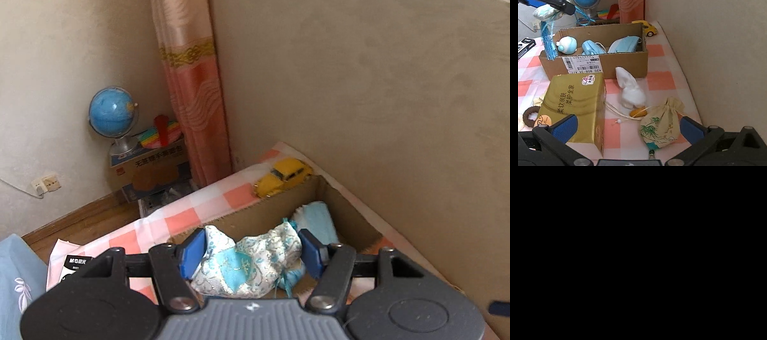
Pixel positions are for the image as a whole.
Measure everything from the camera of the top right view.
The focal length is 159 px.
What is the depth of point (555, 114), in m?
0.201
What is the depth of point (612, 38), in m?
0.405
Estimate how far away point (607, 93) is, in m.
0.309
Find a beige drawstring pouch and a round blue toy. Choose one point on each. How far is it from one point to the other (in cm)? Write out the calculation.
Beige drawstring pouch: at (662, 125), depth: about 22.7 cm
Round blue toy: at (567, 44), depth: about 37.0 cm
Gap across the image: about 25.6 cm
Depth gap = 37.0 - 22.7 = 14.3 cm
Distance = sqrt(gap across the image^2 + depth gap^2) = sqrt(25.6^2 + 14.3^2) = 29.3 cm
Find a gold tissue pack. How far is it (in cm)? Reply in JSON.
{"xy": [575, 100], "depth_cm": 22.0}
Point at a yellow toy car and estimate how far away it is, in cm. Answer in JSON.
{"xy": [648, 28], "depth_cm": 45.7}
